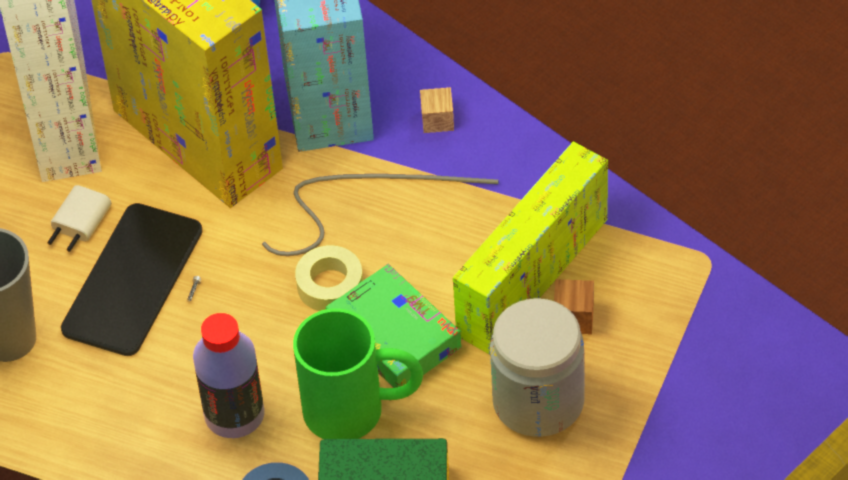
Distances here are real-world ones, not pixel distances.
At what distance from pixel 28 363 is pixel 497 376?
40.9cm

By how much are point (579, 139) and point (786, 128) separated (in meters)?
0.244

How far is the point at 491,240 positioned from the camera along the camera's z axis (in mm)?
2448

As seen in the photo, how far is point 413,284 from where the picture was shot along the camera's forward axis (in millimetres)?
2529

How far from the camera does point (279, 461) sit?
242.7cm

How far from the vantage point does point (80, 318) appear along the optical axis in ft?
8.246

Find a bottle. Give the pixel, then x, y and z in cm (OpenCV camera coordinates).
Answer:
(228, 378), at (-15.7, 11.1, 237.5)

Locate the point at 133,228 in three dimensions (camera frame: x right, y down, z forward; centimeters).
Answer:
(-25.2, -1.0, 256.9)

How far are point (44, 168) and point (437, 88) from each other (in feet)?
1.160

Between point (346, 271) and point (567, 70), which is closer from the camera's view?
point (346, 271)

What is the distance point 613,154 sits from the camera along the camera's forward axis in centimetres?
346.7

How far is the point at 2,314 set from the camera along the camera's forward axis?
2.436 m

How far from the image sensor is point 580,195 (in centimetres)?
248.0

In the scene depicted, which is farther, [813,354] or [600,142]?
[600,142]

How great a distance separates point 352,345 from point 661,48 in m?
1.224

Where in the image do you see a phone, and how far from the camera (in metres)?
(131, 279), 2.536 metres

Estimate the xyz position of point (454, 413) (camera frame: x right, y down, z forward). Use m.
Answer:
(0.025, 0.144, 2.448)

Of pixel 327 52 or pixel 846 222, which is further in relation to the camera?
pixel 846 222

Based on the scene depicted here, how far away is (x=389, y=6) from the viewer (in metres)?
3.622
